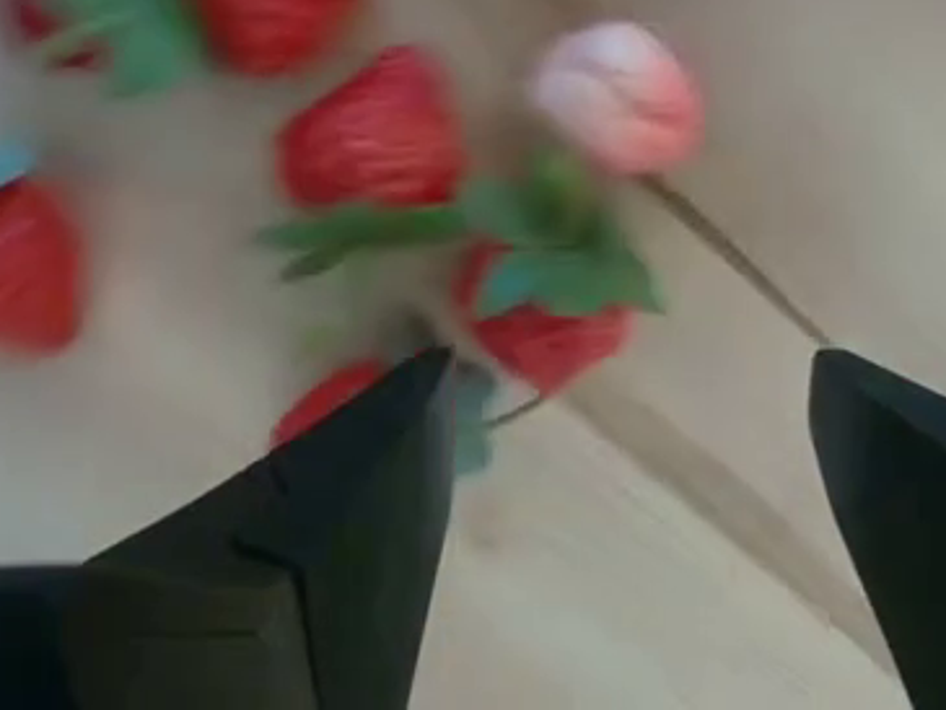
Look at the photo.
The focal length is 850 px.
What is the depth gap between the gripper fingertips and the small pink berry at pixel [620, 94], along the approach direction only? 0.043 m
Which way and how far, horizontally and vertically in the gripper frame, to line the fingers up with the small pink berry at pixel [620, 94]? 0.004 m to the left, 0.030 m up
